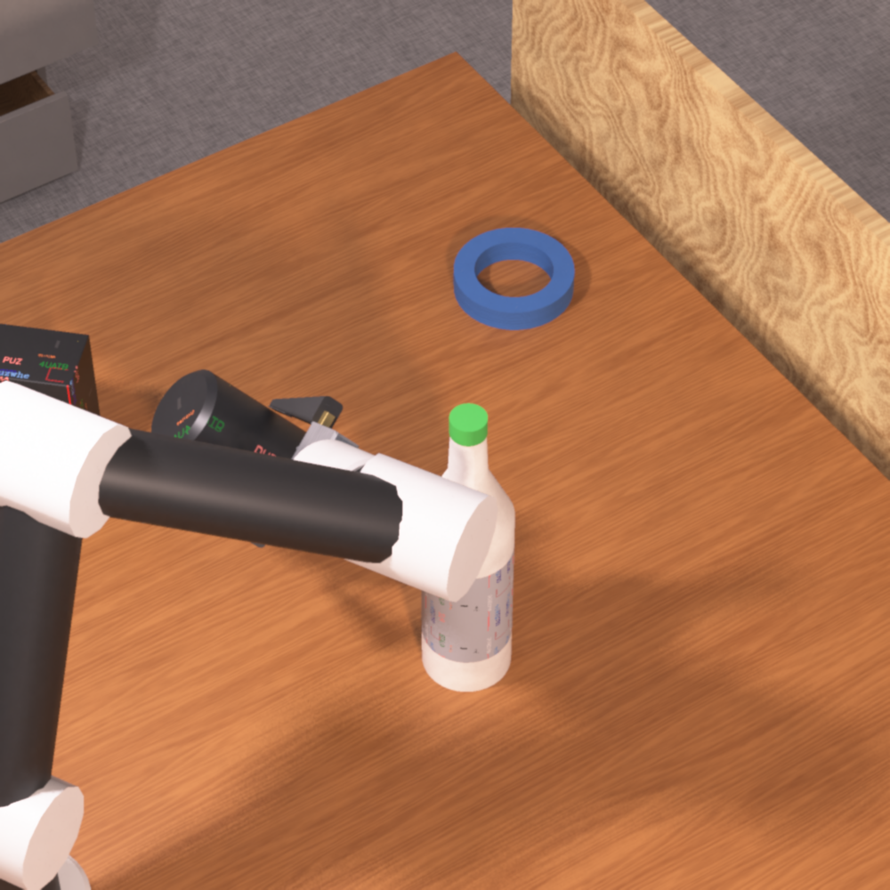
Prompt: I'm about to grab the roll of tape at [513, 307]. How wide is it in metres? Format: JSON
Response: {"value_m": 0.11}

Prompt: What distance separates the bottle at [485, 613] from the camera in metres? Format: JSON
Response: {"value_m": 2.25}

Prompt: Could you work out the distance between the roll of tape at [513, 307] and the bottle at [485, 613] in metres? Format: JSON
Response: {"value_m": 0.44}

